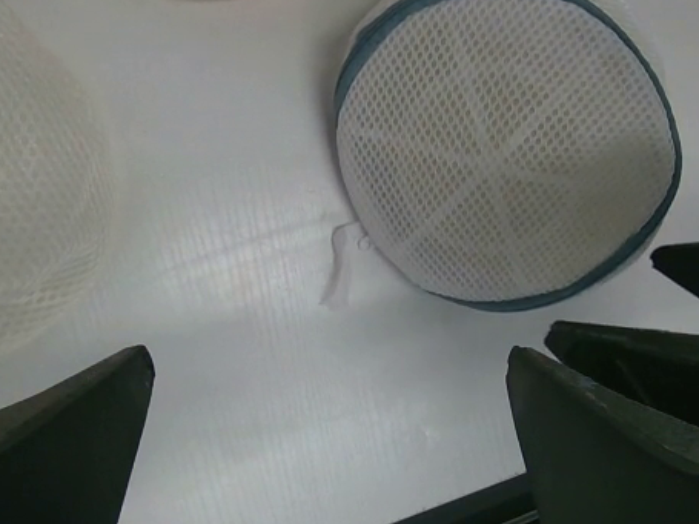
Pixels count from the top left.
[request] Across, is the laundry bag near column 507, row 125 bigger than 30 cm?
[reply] no
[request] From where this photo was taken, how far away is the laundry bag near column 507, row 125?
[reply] roughly 0.281 m
